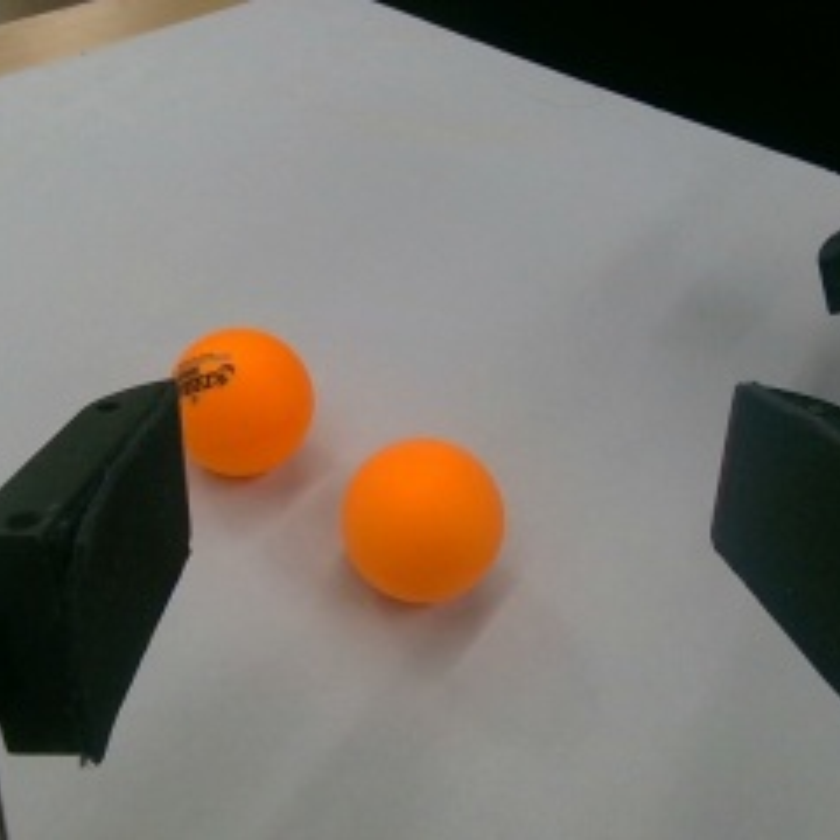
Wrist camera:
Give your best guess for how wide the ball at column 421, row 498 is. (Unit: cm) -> 3.7 centimetres
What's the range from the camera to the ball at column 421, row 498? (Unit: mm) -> 173 millimetres
